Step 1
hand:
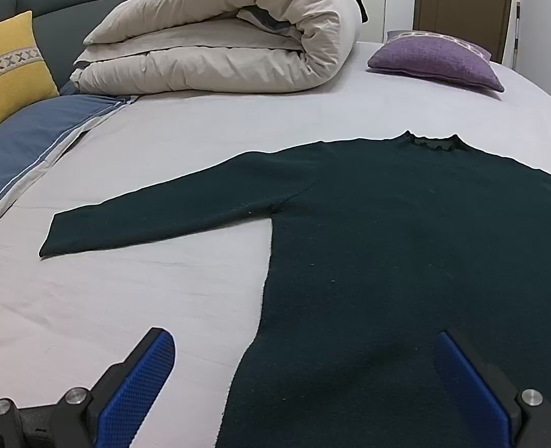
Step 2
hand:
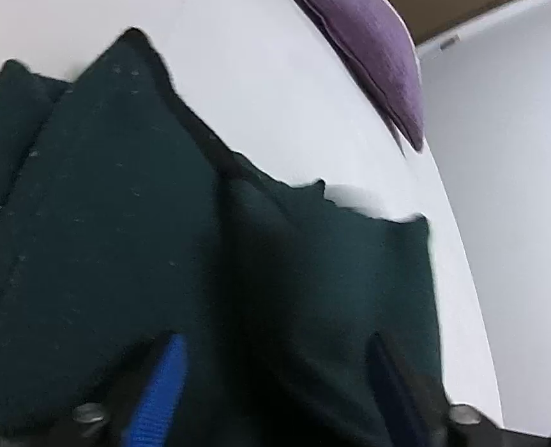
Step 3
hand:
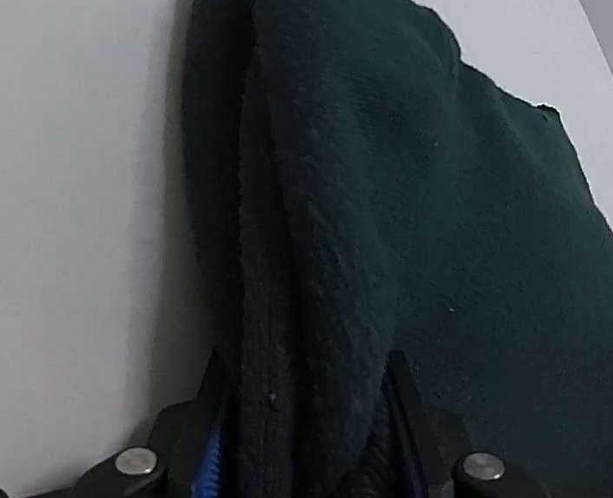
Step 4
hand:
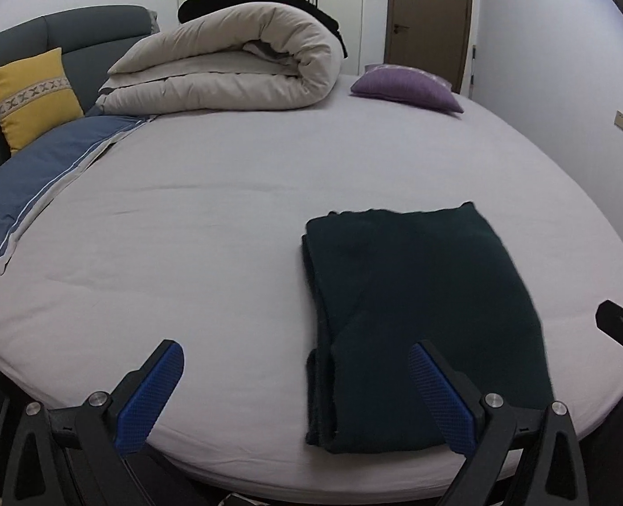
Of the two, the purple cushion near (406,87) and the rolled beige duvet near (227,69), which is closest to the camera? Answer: The rolled beige duvet.
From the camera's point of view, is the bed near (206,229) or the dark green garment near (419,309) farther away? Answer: The bed.
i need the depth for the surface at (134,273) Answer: 11.0 inches.
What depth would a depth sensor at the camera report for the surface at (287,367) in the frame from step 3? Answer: 3.9 inches.
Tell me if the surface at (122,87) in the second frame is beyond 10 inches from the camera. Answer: No.
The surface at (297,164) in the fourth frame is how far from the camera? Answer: 18.9 inches.
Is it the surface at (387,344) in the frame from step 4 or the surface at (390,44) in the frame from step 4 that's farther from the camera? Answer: The surface at (390,44) in the frame from step 4.
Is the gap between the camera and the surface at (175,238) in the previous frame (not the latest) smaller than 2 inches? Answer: No.
